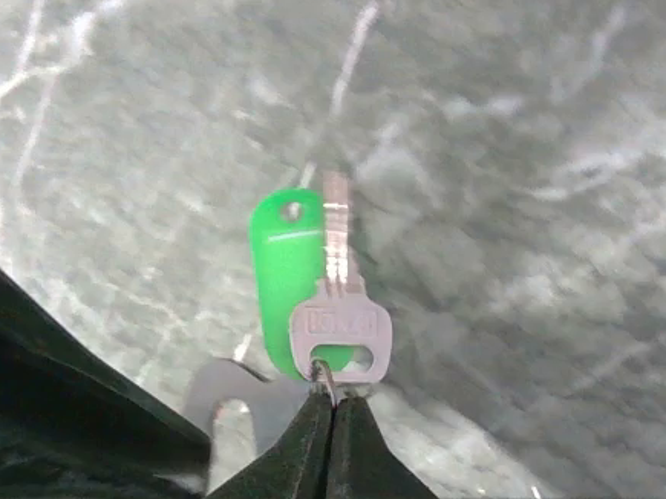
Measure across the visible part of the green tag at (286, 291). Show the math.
True size ≈ 4.4 cm
Opposite edges: (286, 189), (286, 374)
Size in pixels = 374 − 189 = 185 px
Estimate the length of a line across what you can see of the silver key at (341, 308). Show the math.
True size ≈ 5.1 cm
Opposite edges: (341, 175), (341, 383)
Size in pixels = 383 − 175 = 208 px
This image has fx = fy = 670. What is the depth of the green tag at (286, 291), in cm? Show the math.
Distance from the camera = focal length × true size ÷ size in pixels = 670 × 4.4 ÷ 185 = 15.9 cm
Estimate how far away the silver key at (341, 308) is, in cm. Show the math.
Distance from the camera = focal length × true size ÷ size in pixels = 670 × 5.1 ÷ 208 = 16.4 cm
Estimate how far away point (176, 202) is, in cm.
21.0
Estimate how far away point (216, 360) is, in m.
0.213
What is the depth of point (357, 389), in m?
0.171
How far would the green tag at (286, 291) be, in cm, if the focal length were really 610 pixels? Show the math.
Distance from the camera = focal length × true size ÷ size in pixels = 610 × 4.4 ÷ 185 = 14.5 cm
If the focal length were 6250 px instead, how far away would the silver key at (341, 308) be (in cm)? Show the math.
Distance from the camera = focal length × true size ÷ size in pixels = 6250 × 5.1 ÷ 208 = 153.2 cm
